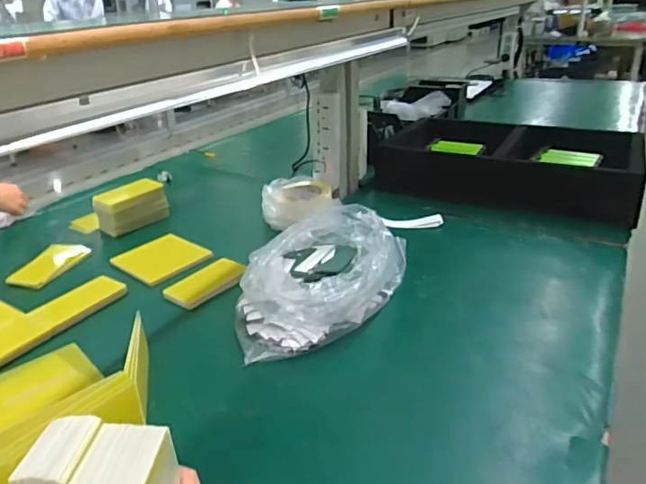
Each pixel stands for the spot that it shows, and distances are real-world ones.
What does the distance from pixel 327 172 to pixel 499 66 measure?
177.4cm

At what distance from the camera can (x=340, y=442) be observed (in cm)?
63.0

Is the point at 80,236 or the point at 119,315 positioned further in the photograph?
the point at 80,236

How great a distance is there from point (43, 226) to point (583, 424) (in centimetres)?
106.3

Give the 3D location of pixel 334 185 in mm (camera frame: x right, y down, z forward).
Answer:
(24, -130, 1200)

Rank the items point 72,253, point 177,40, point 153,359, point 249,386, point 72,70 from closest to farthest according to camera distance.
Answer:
point 72,70, point 177,40, point 249,386, point 153,359, point 72,253

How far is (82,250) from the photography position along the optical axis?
1006 mm

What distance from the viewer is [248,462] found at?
22.75 inches

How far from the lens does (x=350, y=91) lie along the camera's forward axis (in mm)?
1168

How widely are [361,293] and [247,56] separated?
0.355 meters

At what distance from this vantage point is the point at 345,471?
0.591 m

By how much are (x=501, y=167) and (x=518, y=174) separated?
0.156 ft

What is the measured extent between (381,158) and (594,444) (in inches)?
45.39

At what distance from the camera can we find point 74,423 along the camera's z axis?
453 mm

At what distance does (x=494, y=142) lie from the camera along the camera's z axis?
137.6cm

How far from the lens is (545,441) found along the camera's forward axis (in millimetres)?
615

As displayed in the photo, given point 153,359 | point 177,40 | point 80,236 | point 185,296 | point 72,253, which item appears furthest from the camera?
point 80,236

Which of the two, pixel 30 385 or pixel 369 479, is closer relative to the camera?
pixel 369 479

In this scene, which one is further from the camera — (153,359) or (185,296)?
(185,296)

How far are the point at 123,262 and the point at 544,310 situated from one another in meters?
0.725

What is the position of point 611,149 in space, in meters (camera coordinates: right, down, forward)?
(0.689, -0.225, 1.303)

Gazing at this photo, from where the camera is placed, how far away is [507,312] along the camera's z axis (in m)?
0.846

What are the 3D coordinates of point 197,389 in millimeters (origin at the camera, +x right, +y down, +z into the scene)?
(-167, 194, 722)
